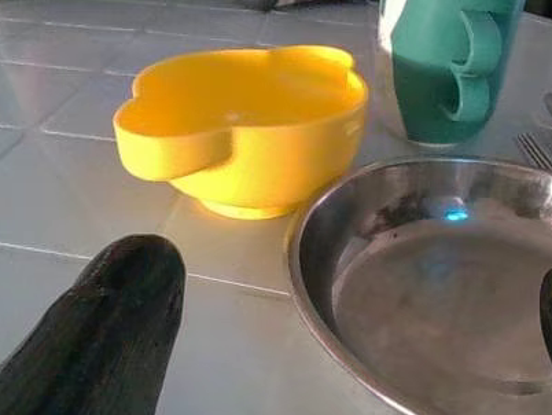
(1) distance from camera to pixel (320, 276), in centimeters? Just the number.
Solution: 21.8
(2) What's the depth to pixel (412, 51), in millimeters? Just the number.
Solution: 314
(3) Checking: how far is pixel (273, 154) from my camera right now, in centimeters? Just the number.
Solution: 22.8
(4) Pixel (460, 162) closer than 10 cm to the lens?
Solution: no
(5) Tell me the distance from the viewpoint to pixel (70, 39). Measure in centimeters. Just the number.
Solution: 52.9
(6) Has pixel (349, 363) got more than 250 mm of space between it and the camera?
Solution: no
